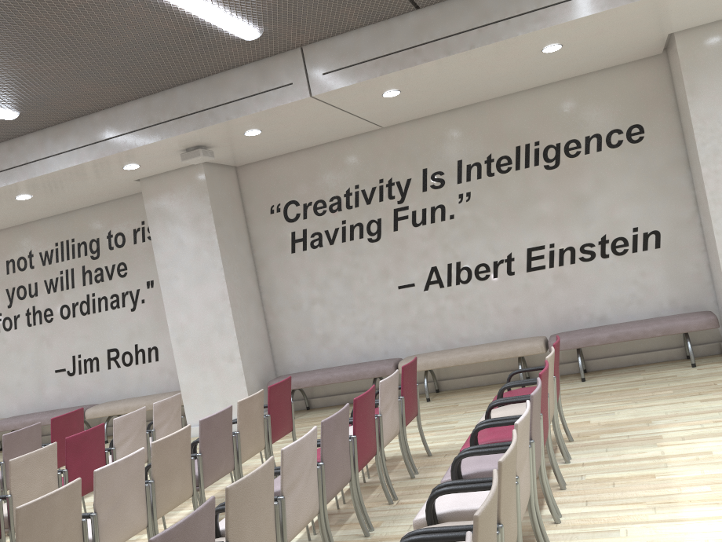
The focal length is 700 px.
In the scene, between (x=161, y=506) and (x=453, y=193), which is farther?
(x=453, y=193)

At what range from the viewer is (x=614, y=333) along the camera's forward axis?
25.4ft

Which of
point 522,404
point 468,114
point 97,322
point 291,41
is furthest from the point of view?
point 97,322

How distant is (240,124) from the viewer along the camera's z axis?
7422 mm

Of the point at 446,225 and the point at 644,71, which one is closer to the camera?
the point at 644,71

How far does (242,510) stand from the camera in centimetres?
321

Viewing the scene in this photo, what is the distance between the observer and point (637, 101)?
8043mm

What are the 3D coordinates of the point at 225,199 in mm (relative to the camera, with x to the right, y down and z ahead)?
(-1826, -970, 9432)

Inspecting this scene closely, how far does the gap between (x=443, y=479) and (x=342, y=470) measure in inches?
29.1

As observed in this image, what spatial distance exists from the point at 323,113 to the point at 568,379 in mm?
4169

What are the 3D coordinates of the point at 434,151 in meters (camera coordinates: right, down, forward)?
(0.94, -1.52, 8.88)

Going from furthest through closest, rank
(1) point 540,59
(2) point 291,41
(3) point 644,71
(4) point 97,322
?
(4) point 97,322 > (3) point 644,71 > (1) point 540,59 > (2) point 291,41

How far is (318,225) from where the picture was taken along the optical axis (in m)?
9.49

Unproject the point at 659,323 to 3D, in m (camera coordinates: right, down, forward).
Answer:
(3.30, 0.58, 7.62)

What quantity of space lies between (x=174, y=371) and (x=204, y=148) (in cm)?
381

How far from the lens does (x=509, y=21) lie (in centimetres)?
617

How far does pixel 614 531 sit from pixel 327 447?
1.71 meters

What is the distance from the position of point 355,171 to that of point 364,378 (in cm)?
272

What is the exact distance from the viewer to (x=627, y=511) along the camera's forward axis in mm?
4129

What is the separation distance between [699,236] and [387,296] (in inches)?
152

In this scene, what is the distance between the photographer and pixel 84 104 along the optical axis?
7.34 m

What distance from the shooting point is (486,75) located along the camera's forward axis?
7.32 meters

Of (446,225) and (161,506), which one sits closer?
(161,506)
